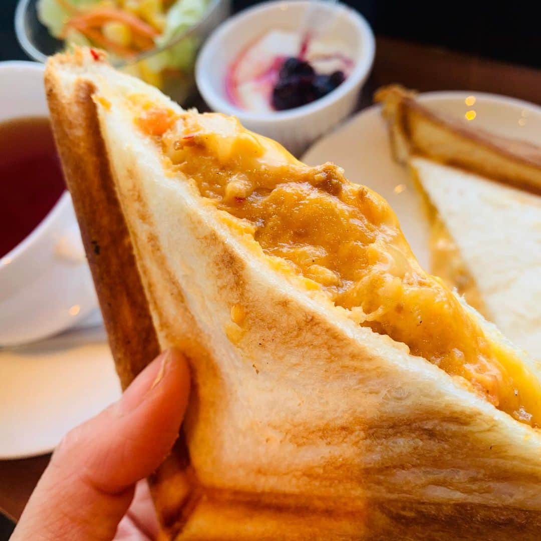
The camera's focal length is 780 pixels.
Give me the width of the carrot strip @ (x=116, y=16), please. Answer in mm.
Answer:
approximately 4 mm
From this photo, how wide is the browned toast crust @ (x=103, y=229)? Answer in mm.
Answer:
approximately 12 mm
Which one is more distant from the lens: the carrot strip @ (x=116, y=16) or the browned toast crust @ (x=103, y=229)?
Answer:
the carrot strip
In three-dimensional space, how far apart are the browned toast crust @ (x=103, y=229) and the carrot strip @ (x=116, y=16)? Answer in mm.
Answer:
approximately 135 mm
